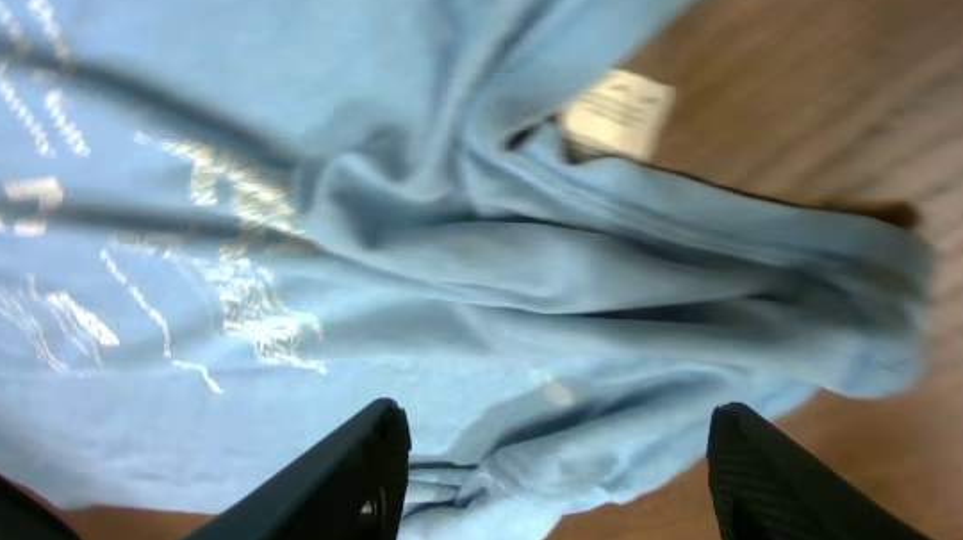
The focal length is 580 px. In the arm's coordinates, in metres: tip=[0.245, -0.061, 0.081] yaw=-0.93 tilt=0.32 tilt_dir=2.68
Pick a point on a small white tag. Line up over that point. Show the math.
Small white tag: at (616, 116)
Spot straight below the gripper: (646, 182)
Gap right in the picture ≈ -0.010 m
Gap up in the picture ≈ 0.018 m
Picture right, in the arm's axes = (cos(yaw), sin(yaw)) = (cos(-0.93), sin(-0.93)) = (0.598, -0.802)
Picture up, in the arm's axes = (-sin(yaw), cos(yaw)) = (0.802, 0.598)
Move = gap right × picture right + gap up × picture up = -0.010 × (0.598, -0.802) + 0.018 × (0.802, 0.598) = (0.008, 0.019) m
New position = tip + move = (0.245, -0.061) + (0.008, 0.019) = (0.253, -0.042) m
Length of the move = √(0.008² + 0.019²) = 0.021 m
Already lined up (within 0.02 m)? 0.021 ≥ 0.02, so no
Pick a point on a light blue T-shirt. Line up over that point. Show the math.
Light blue T-shirt: at (305, 232)
Spot straight below the gripper: (646, 182)
Gap right in the picture ≈ -0.124 m
Gap up in the picture ≈ -0.039 m
Picture right, in the arm's axes = (cos(yaw), sin(yaw)) = (cos(-0.93), sin(-0.93)) = (0.598, -0.802)
Picture up, in the arm's axes = (-sin(yaw), cos(yaw)) = (0.802, 0.598)
Move = gap right × picture right + gap up × picture up = -0.124 × (0.598, -0.802) + (-0.039) × (0.802, 0.598) = (-0.105, 0.076) m
New position = tip + move = (0.245, -0.061) + (-0.105, 0.076) = (0.140, 0.015) m
Length of the move = √((-0.105)² + 0.076²) = 0.130 m
Already lined up (within 0.02 m)? 0.130 ≥ 0.02, so no
